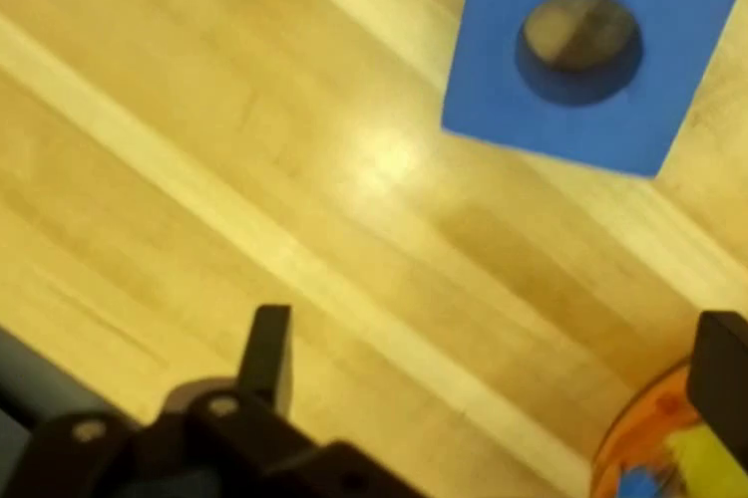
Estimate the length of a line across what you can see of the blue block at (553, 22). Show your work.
True size ≈ 7.4 cm
Opposite edges: (466, 3), (709, 58)
Apparent size = √((709 - 466)² + (58 - 3)²) = 249 px
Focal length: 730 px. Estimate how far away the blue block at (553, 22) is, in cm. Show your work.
Distance from the camera = focal length · true size / apparent size = 730 · 7.4 / 249 = 21.7 cm
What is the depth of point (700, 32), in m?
0.21
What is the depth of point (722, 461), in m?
0.28
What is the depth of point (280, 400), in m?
0.13
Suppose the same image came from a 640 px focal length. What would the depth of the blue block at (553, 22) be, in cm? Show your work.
Distance from the camera = focal length · true size / apparent size = 640 · 7.4 / 249 = 19.0 cm
